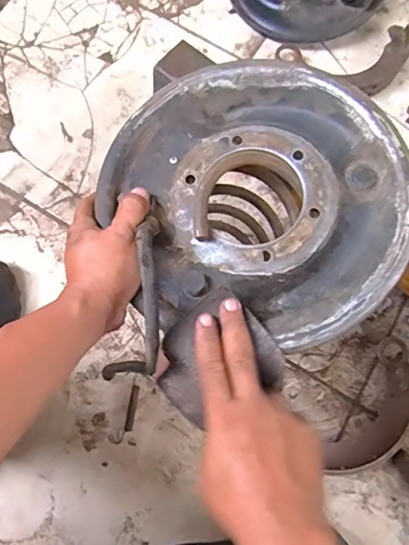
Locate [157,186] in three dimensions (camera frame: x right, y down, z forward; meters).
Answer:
(-0.043, -0.079, 0.433)

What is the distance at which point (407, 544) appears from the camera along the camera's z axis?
2.111 feet

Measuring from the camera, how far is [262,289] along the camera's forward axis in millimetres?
406

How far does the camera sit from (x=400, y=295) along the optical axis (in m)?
0.72

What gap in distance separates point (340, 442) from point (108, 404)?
32.0cm

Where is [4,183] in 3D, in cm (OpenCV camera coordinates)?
(-30.7, -13.6, 71.9)

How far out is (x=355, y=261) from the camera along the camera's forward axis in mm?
405

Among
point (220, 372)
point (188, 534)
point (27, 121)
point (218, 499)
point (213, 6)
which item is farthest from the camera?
point (213, 6)

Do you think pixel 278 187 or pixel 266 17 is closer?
pixel 278 187

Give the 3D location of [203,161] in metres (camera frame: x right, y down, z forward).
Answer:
(-0.001, -0.102, 0.432)

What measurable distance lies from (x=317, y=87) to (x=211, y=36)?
0.46m

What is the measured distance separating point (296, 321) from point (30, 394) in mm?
204

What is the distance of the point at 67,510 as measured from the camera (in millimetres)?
612

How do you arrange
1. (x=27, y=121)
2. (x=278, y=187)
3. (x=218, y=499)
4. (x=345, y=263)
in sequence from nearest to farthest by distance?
(x=218, y=499) < (x=345, y=263) < (x=278, y=187) < (x=27, y=121)

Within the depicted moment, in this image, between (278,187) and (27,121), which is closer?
(278,187)

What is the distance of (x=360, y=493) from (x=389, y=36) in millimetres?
722

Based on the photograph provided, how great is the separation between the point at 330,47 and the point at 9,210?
0.59 metres

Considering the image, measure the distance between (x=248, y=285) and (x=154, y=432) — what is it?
333 millimetres

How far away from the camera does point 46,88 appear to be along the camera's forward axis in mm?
760

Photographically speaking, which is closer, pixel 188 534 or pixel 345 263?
pixel 345 263

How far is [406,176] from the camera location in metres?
0.40

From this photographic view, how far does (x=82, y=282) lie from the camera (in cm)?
36.8

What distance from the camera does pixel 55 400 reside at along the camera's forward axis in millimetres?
641
